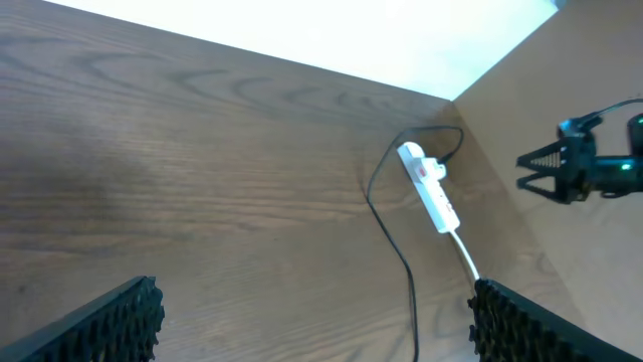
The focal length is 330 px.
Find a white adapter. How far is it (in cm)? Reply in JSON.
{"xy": [425, 170], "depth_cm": 66.4}
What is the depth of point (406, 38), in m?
0.743
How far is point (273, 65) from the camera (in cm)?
63.0
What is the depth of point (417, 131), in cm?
83.9
